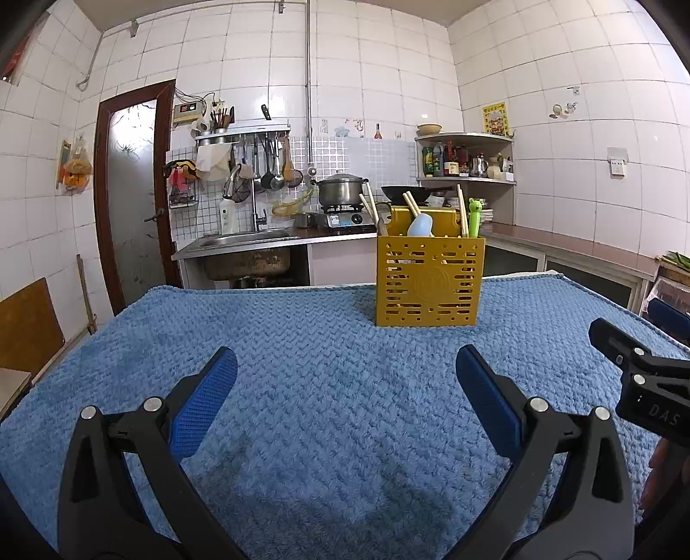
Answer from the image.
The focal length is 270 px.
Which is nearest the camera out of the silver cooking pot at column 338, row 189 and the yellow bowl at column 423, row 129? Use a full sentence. Measured from the camera, the closer of the silver cooking pot at column 338, row 189 and the yellow bowl at column 423, row 129 is the silver cooking pot.
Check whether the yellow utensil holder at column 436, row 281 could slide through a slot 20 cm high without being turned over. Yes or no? Yes
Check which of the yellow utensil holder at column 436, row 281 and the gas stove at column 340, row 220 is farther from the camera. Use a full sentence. Between the yellow utensil holder at column 436, row 281 and the gas stove at column 340, row 220, the object deeper in the scene is the gas stove.
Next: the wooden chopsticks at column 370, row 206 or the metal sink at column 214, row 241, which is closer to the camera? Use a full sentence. When the wooden chopsticks at column 370, row 206 and the metal sink at column 214, row 241 are compared by distance to the camera, the closer is the wooden chopsticks.
